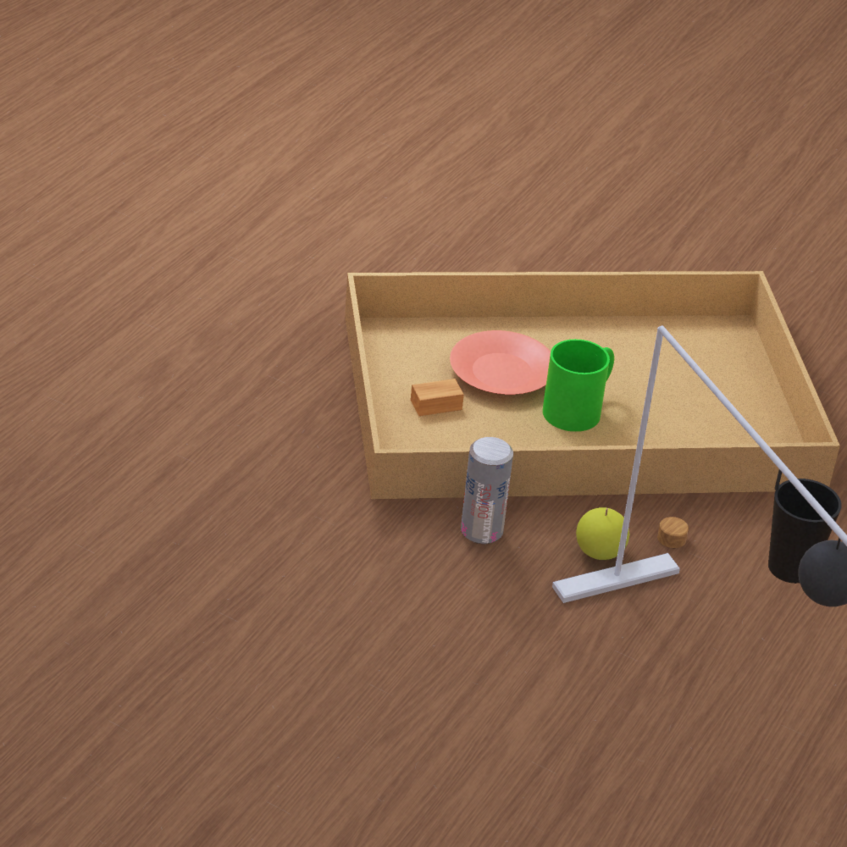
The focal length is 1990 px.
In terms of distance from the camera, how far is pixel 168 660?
7.457ft

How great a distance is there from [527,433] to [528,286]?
0.903 feet

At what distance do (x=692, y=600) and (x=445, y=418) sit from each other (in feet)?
1.45

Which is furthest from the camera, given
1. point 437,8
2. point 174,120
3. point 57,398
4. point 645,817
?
point 437,8

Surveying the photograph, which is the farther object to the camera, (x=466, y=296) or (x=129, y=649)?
(x=466, y=296)

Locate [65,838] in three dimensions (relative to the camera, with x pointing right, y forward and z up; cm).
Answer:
(-37.0, 206.0, -42.9)

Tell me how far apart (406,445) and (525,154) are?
2.617ft

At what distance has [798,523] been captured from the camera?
2009mm

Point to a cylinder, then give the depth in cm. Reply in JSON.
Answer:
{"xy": [672, 532], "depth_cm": 247.9}

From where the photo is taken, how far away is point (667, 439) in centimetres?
265.9

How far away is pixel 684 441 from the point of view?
2.66 meters

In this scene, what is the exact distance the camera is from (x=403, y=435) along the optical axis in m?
2.62

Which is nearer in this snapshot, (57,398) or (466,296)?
(57,398)

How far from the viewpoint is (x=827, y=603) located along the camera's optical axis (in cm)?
196.3

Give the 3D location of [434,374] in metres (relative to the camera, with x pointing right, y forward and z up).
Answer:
(0.016, 2.734, 0.067)

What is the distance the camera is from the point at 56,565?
7.820ft

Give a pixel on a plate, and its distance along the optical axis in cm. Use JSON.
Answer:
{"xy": [501, 362], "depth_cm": 276.2}

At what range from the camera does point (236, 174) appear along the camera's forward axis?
311.6 cm

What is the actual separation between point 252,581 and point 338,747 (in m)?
0.28
